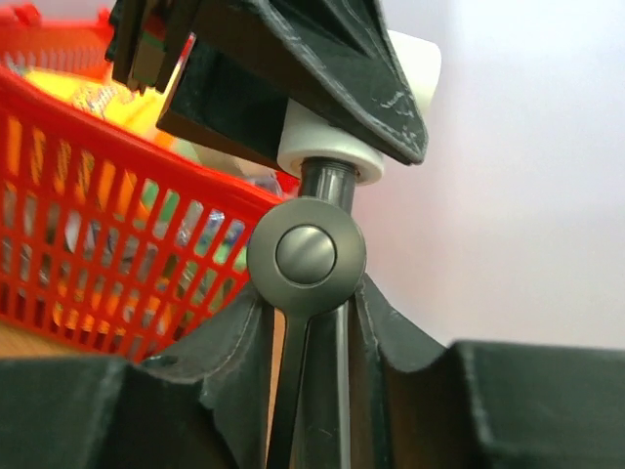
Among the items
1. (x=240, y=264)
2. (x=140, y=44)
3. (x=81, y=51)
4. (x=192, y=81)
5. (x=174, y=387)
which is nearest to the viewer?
(x=174, y=387)

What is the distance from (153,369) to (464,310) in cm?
66.7

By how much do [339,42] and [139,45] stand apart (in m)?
0.057

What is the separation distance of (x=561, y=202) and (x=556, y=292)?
12.8 centimetres

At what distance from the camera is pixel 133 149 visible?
10.02 inches

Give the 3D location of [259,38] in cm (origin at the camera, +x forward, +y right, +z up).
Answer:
(10.2, -1.3, 4.8)

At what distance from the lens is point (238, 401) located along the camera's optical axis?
0.235 feet

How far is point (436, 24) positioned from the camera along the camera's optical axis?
65.4cm

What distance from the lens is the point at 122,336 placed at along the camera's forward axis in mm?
368

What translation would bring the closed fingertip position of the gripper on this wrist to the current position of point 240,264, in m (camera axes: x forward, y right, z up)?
(0.172, -0.048, -0.006)

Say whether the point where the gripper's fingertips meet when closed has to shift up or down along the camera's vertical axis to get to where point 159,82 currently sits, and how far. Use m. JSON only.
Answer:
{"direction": "up", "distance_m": 0.065}

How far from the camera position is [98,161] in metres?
0.274

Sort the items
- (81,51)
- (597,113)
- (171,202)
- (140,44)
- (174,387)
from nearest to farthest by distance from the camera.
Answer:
(174,387), (140,44), (171,202), (81,51), (597,113)

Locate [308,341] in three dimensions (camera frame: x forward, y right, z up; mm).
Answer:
(121, -1, -31)

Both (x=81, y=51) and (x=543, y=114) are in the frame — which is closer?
(x=81, y=51)

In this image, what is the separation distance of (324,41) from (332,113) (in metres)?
0.021

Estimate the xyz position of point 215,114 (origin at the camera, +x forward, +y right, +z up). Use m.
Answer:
(0.148, -0.034, 0.042)

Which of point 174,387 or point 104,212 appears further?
point 104,212

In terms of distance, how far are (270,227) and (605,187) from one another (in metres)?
0.605

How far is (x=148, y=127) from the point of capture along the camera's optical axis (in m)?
0.299

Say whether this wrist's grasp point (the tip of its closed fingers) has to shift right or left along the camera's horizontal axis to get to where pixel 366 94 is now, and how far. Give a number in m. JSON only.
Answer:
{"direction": "right", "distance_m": 0.023}

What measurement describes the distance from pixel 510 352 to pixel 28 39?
0.457m

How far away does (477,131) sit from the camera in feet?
2.089

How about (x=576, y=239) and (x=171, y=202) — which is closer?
(x=171, y=202)

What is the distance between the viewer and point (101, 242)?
1.020 feet

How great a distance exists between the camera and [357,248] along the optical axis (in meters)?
0.108

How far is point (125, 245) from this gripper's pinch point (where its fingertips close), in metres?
0.211
